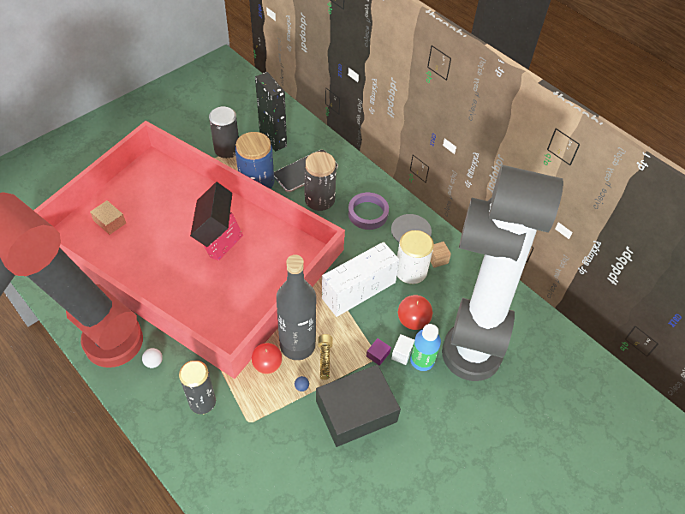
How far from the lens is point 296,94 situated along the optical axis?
82.28 inches

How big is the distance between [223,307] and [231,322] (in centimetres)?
4.3

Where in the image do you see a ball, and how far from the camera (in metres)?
(151, 357), 1.370 metres

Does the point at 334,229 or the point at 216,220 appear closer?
the point at 216,220

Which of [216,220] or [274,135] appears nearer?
[216,220]

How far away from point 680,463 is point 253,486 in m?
0.823

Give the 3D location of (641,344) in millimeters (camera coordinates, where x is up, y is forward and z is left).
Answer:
(-198, 1535, -674)

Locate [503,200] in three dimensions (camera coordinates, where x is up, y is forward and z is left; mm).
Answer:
(95, 1133, -267)

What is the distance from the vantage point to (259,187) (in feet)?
5.228

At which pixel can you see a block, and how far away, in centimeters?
(402, 349), 139.9 centimeters

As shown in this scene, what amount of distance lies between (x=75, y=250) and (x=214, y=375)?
46.2 centimetres

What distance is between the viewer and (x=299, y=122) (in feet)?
6.026

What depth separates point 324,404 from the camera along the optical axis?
1.296m

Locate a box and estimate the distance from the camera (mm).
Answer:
(360, 278), 1433 mm

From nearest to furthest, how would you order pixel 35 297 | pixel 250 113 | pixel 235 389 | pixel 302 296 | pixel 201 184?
pixel 302 296 < pixel 235 389 < pixel 35 297 < pixel 201 184 < pixel 250 113

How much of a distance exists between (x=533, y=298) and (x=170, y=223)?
0.858 m

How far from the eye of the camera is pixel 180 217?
1.624 meters

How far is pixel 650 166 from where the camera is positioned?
125.8 cm

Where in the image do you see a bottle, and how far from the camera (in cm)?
(425, 348), 134.6 cm

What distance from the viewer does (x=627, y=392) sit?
1406 millimetres

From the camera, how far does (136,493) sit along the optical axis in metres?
1.905
